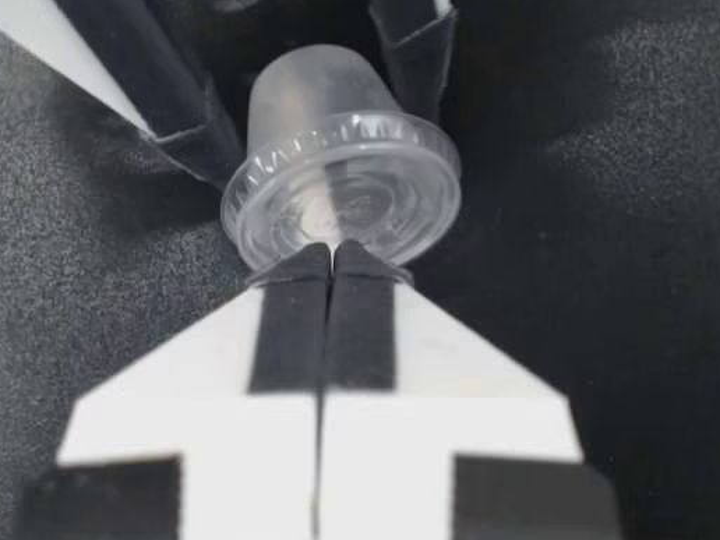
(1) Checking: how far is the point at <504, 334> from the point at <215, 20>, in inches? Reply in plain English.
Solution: ~4.0in
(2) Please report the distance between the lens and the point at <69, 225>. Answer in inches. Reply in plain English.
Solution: Maybe 8.3in.
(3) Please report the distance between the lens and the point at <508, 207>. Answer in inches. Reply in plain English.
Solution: 7.6in.
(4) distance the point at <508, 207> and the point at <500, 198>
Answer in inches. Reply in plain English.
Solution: 0.1in
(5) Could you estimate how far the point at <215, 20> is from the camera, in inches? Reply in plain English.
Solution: Close to 8.4in.
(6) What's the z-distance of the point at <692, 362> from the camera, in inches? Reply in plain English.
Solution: I'd say 7.1in.
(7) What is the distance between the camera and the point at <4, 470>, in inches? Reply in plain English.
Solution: I'd estimate 8.1in.
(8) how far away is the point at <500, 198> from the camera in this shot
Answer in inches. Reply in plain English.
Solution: Around 7.6in.
